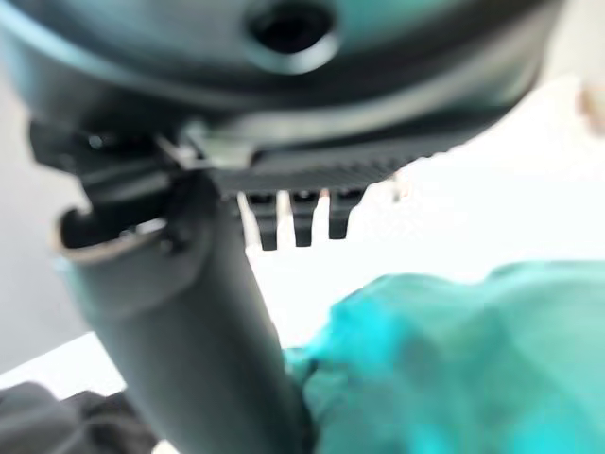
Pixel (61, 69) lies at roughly four centimetres from the camera.
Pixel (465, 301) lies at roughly eleven centimetres from the camera.
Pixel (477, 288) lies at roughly twelve centimetres from the camera.
